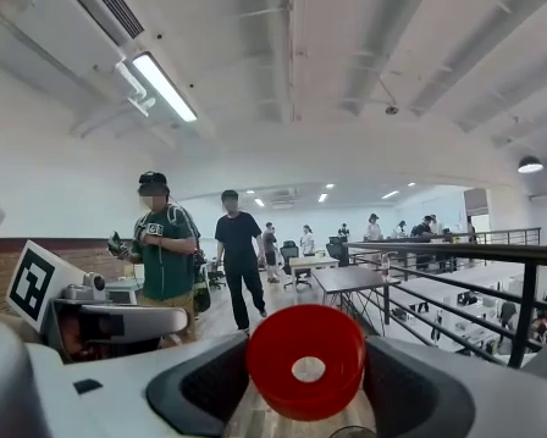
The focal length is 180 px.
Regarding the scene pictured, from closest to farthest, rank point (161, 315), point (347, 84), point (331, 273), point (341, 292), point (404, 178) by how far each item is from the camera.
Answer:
point (161, 315) → point (341, 292) → point (331, 273) → point (347, 84) → point (404, 178)

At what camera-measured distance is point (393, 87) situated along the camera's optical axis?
264.1 centimetres

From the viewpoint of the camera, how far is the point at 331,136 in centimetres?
342.3

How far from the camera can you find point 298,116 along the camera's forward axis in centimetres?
337.8

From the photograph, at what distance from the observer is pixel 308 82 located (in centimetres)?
269.2

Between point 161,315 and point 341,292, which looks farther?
point 341,292

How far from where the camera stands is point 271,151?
350.1 cm

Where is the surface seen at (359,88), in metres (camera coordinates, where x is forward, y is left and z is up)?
(2.750, -1.401, 2.369)

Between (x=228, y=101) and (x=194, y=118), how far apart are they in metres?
0.833

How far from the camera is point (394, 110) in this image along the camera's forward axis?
216.0 cm

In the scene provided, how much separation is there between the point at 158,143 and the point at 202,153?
116.8 centimetres

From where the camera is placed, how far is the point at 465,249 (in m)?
0.650

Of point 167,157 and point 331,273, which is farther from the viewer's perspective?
point 167,157

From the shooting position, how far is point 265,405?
0.893 meters

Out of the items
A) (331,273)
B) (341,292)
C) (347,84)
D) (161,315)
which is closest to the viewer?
(161,315)

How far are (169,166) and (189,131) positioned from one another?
0.831 m

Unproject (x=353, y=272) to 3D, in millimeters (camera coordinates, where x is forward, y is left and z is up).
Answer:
(1725, -822, -548)

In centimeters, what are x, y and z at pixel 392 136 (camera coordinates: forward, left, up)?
(329.6, -241.3, 184.7)

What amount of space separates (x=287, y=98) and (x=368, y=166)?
192.6cm

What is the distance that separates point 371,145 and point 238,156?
2623mm

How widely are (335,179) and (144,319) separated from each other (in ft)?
11.592

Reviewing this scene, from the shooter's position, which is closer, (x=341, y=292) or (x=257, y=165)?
(x=341, y=292)

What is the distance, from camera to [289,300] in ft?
10.504
